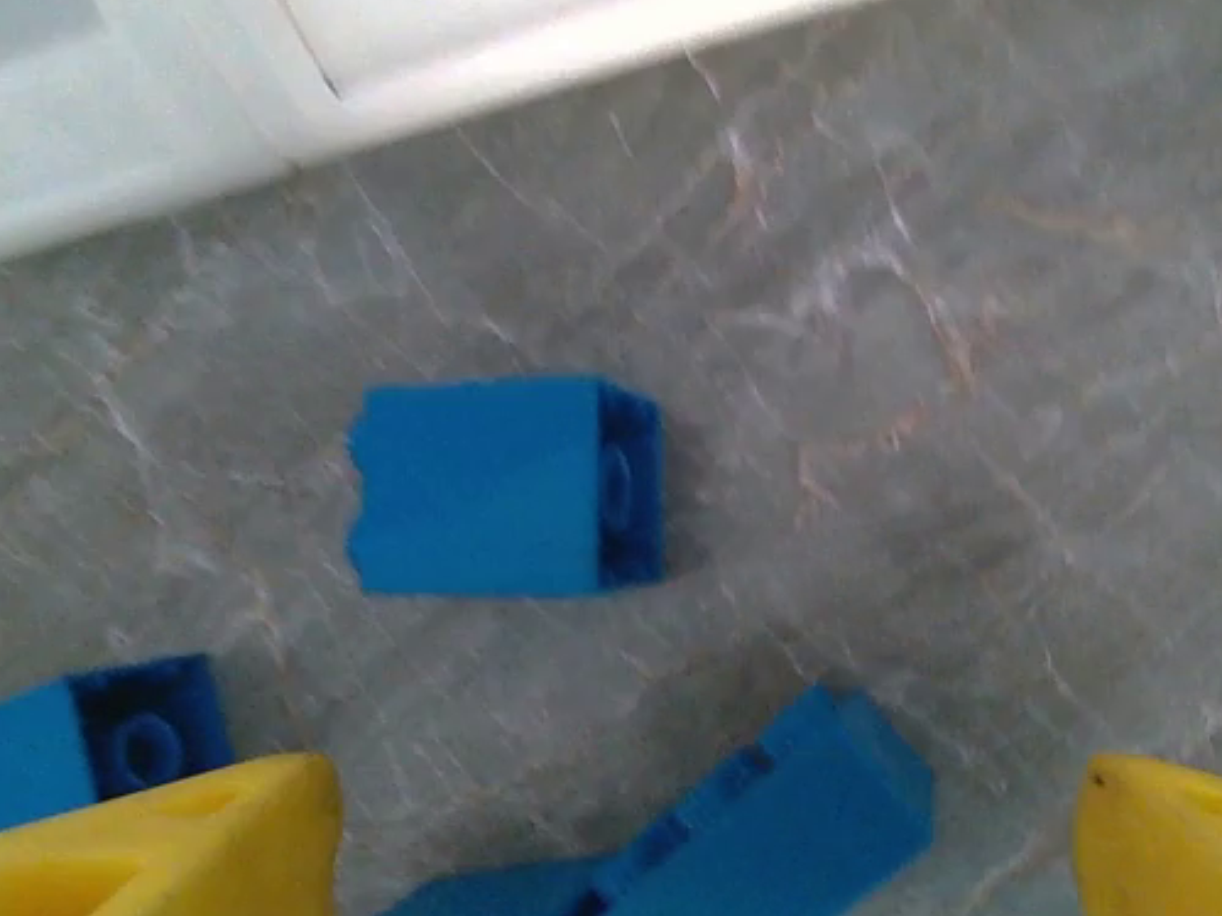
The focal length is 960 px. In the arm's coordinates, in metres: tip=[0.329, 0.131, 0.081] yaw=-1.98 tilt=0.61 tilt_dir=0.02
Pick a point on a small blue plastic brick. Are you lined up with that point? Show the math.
Small blue plastic brick: pixel (513, 486)
Where the gripper would land, going straight down: (788, 728)
Offset right in the picture: about -0.039 m
Offset up in the picture: about 0.033 m
Picture right, in the arm's axes = (cos(yaw), sin(yaw)) = (cos(-1.98), sin(-1.98)) = (-0.398, -0.917)
Picture up, in the arm's axes = (-sin(yaw), cos(yaw)) = (0.917, -0.398)
Move = offset right * picture right + offset up * picture up = -0.039 * (-0.398, -0.917) + 0.033 * (0.917, -0.398) = (0.046, 0.023) m
New position = tip + move = (0.329, 0.131) + (0.046, 0.023) = (0.375, 0.154) m
Distance to move = sqrt(0.046^2 + 0.023^2) = 0.051 m
Lined up (within 0.02 m)? 0.051 >= 0.02, so no
